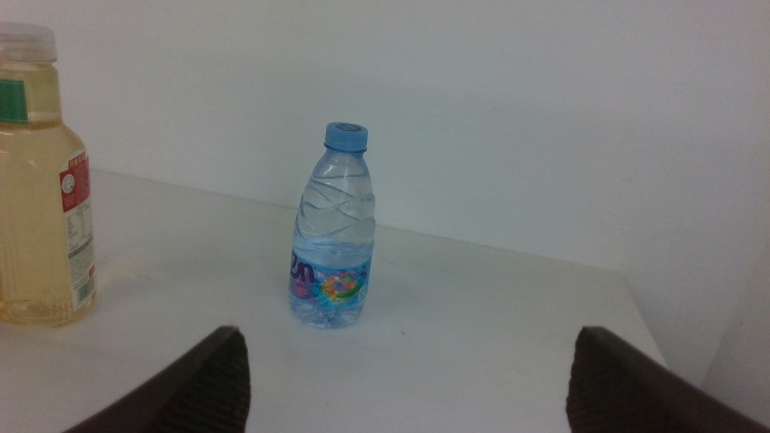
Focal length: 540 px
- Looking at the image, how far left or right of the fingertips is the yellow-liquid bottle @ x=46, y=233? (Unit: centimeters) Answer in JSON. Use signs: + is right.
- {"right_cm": -23.9}
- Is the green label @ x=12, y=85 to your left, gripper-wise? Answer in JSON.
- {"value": true}
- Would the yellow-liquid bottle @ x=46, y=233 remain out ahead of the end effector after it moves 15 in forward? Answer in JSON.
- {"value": false}
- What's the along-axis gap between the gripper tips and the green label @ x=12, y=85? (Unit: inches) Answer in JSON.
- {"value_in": 9.5}
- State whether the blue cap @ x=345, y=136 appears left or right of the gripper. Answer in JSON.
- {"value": "left"}
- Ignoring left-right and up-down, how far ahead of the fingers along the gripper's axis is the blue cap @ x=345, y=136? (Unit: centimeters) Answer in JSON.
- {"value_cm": 30.2}
